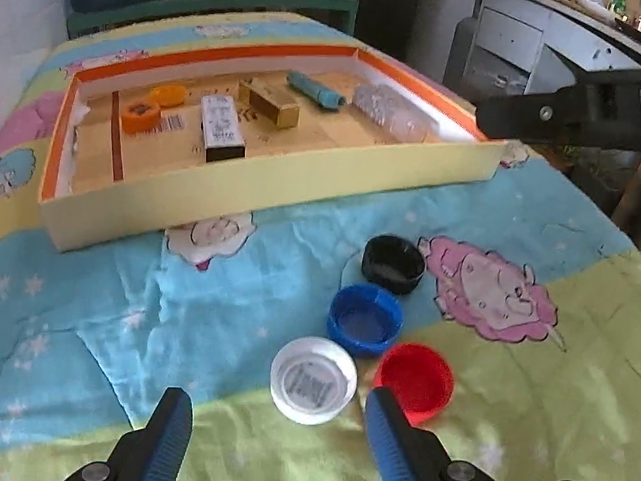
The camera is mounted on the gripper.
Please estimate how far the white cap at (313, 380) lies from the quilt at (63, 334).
10.6 centimetres
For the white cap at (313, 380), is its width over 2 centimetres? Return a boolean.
true
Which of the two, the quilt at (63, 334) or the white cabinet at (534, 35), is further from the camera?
the white cabinet
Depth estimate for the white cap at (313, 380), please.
13.7 centimetres
